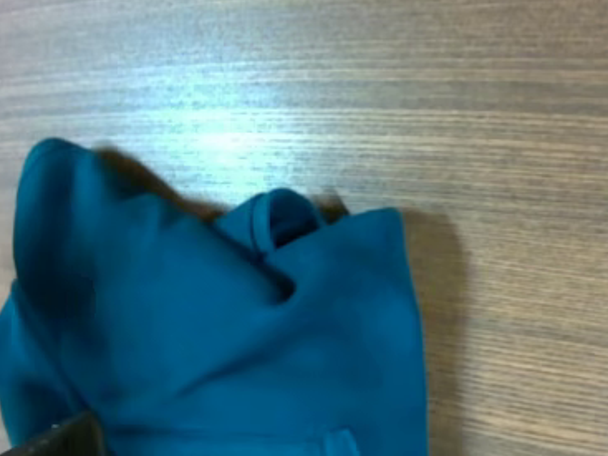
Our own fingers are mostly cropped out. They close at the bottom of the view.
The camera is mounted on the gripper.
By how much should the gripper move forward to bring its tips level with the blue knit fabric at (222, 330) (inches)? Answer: Counting only the direction the gripper points, the blue knit fabric at (222, 330) is ahead of the jaw tips by 5.0 in.
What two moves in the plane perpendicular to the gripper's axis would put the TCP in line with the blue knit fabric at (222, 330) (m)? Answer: Aligning the claw with the blue knit fabric at (222, 330) in the gripper frame takes 0.069 m left and 0.061 m down.
